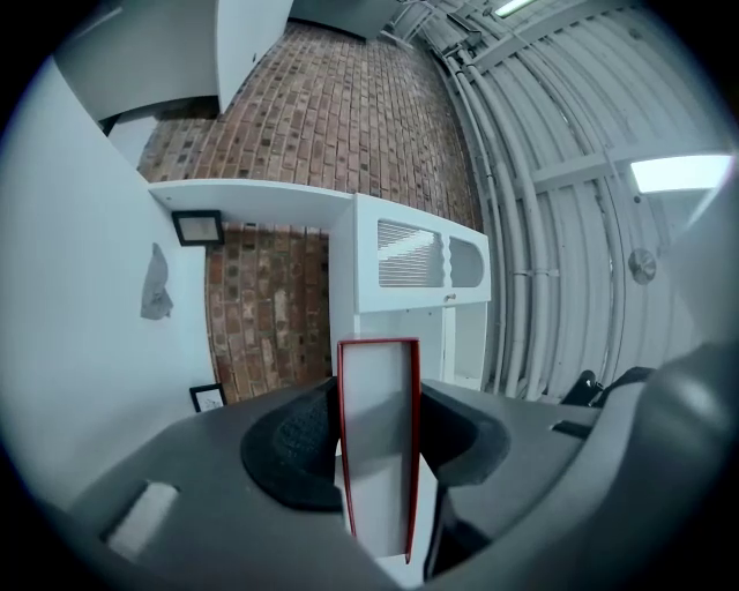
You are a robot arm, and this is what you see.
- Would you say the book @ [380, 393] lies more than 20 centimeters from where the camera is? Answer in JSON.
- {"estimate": false}
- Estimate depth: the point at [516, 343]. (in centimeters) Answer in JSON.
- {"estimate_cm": 102.7}
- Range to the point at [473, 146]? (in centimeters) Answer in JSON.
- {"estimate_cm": 119.6}
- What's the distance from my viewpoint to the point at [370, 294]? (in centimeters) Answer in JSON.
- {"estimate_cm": 39.3}
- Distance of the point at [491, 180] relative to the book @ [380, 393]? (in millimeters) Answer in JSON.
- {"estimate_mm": 1729}
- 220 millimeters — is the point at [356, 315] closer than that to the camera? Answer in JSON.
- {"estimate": false}
